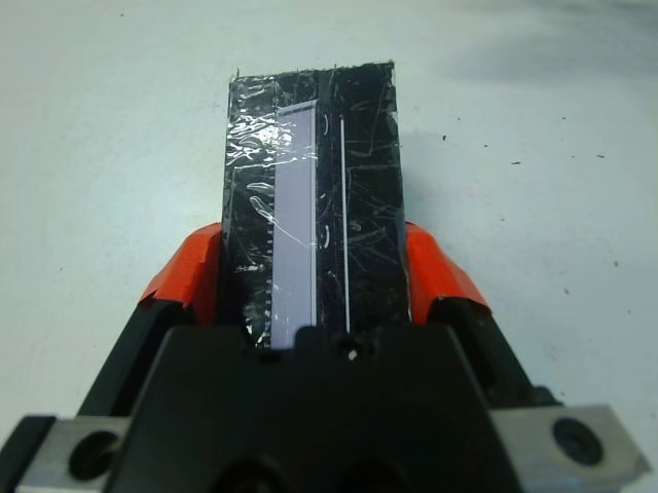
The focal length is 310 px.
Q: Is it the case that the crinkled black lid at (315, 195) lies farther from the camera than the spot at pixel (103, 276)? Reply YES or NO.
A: NO
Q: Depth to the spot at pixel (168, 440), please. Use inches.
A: 1.7
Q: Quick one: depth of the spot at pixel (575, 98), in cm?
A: 16.2
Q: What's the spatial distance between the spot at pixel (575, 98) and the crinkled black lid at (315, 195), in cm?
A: 16.2
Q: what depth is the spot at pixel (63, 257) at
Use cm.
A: 14.5
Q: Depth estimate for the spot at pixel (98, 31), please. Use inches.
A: 8.5
